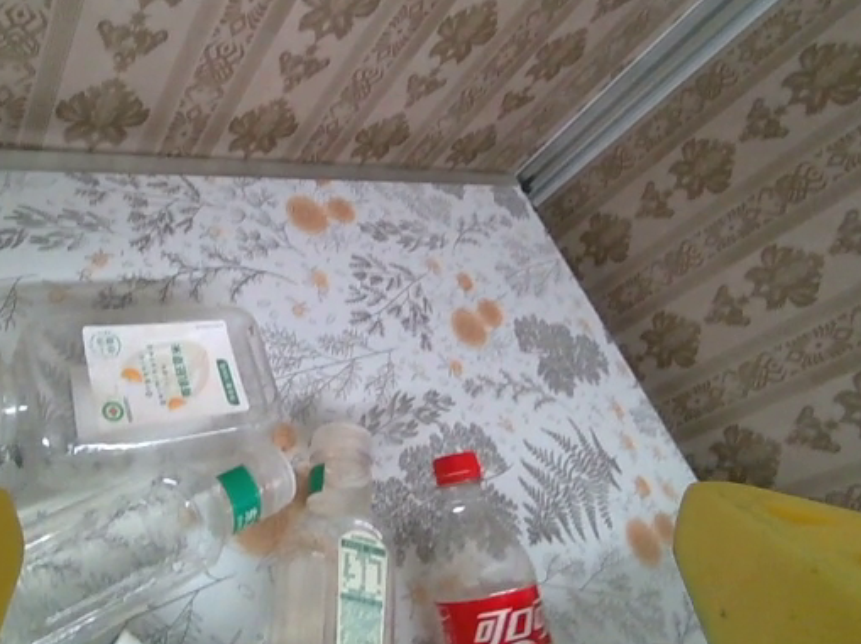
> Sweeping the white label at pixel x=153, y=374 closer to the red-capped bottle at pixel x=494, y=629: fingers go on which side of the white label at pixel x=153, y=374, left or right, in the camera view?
left
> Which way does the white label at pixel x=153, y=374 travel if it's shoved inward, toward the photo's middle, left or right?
right
